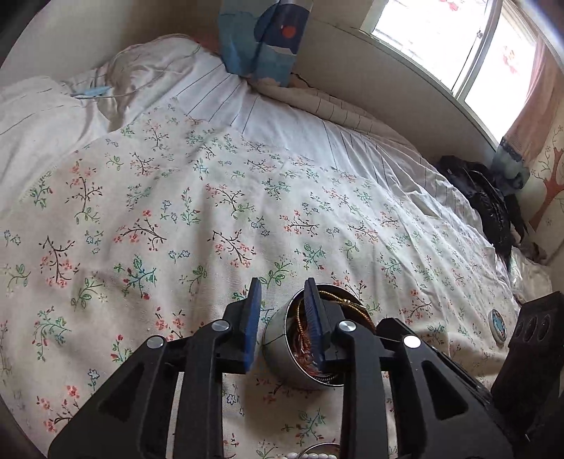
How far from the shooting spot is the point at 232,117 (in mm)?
475

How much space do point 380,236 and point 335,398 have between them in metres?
0.259

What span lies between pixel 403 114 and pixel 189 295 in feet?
3.656

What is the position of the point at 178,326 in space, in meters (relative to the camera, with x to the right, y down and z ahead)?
(-0.092, 0.088, 0.169)

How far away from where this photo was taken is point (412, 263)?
32.5cm

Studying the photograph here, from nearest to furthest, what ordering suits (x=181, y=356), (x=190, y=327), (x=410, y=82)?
(x=181, y=356) → (x=190, y=327) → (x=410, y=82)

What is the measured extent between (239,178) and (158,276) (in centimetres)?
21.2

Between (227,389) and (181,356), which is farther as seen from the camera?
(227,389)

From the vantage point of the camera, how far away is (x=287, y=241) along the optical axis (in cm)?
26.9

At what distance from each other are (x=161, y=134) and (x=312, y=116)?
51.6 cm

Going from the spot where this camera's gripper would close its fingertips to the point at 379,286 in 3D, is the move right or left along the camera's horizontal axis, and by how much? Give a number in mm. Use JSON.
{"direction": "right", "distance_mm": 138}

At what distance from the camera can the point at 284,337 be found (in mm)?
152

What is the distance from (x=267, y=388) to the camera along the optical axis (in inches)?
6.06

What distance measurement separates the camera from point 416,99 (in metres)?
0.754

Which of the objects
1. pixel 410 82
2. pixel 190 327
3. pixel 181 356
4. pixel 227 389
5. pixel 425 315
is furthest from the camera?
pixel 410 82

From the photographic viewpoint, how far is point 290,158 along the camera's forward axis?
44.0 centimetres

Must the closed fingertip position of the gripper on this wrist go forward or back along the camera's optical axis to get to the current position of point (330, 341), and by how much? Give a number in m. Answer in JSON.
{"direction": "back", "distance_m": 0.055}

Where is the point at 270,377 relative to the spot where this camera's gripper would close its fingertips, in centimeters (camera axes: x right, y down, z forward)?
(-0.8, 9.7, 3.2)

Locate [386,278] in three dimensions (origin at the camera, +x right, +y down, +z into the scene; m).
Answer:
(0.153, 0.069, 0.281)

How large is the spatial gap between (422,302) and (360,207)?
0.218m

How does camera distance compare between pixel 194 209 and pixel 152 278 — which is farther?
pixel 194 209

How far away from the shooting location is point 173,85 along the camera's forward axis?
377 millimetres

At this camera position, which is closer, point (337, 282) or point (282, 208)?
point (337, 282)

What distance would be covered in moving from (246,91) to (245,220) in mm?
568

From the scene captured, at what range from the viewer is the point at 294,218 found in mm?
308

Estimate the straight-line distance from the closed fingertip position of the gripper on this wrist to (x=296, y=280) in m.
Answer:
0.114

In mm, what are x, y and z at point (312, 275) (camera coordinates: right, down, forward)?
(40, 54, 257)
